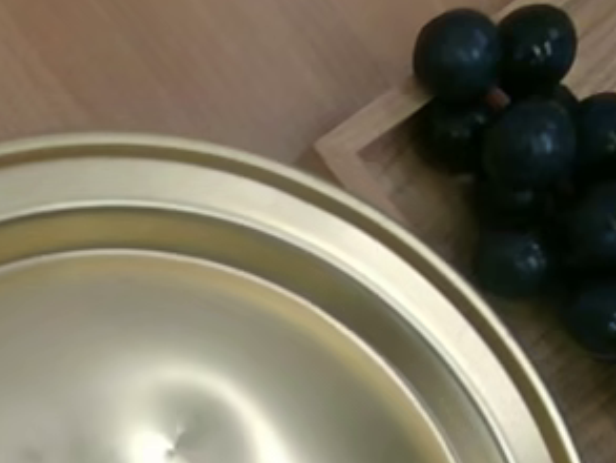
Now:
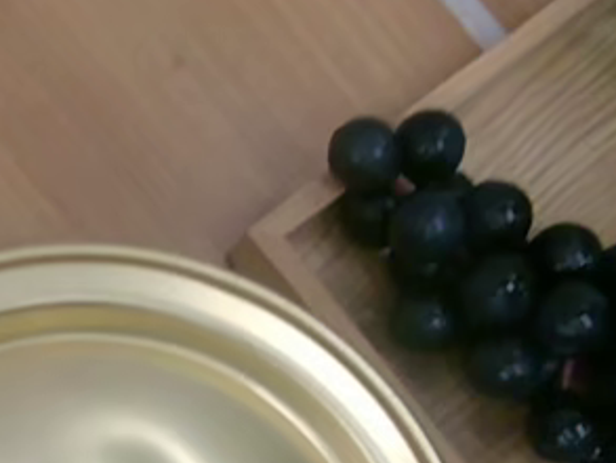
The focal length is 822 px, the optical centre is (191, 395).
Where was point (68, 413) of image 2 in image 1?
[108, 348]
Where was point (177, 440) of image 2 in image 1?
[243, 387]
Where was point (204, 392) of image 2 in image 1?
[276, 328]
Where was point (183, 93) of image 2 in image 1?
out of view
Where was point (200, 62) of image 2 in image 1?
out of view
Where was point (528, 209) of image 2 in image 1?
out of view
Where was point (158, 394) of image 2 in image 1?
[220, 329]
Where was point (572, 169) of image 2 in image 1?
out of view
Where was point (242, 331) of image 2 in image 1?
[327, 254]
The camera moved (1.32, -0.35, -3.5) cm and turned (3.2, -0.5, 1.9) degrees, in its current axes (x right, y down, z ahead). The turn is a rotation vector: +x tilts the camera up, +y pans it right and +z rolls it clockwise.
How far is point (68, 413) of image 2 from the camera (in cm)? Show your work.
In image 1: (108, 348)
Lens distortion: small
Corrected for the turn = (108, 348) rotated by (-3.2, 0.5, -1.9) degrees = (115, 397)
Parallax in x = 115 − 68 = 47 px
Pixels from centre = 115 − 191 = -76 px
Depth = (focal length × move right − pixels from centre × move ahead) / parallax = (822 × 1.32 − (-76) × (-3.5)) / 47 = (1085.04 − 266) / 47 = 819.04 / 47 = 17.4 cm
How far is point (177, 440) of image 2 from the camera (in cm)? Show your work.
In image 1: (243, 387)
Lens distortion: small
Corrected for the turn = (243, 387) rotated by (-3.2, 0.5, -1.9) degrees = (251, 431)
Parallax in x = 251 − 177 = 74 px
Pixels from centre = 251 − 191 = 60 px
Depth = (focal length × move right − pixels from centre × move ahead) / parallax = (822 × 1.32 − 60 × (-3.5)) / 74 = (1085.04 − (-210)) / 74 = 1295.04 / 74 = 17.5 cm
